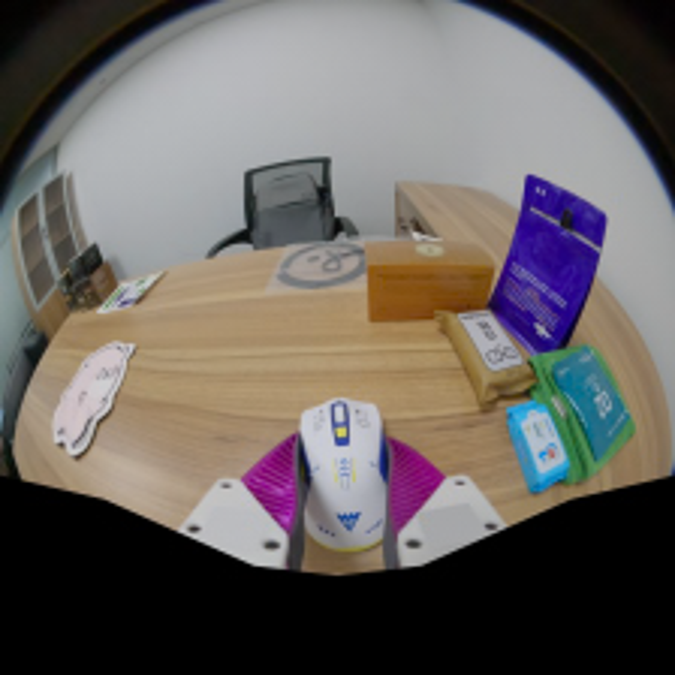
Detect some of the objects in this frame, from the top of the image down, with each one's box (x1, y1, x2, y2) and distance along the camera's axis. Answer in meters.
1. black office chair: [208, 157, 359, 259], 0.975 m
2. wooden box: [365, 241, 494, 322], 0.274 m
3. gray smiley face mat: [268, 241, 365, 292], 0.433 m
4. brown paper package: [434, 310, 536, 410], 0.197 m
5. blue wipes packet: [506, 401, 570, 494], 0.138 m

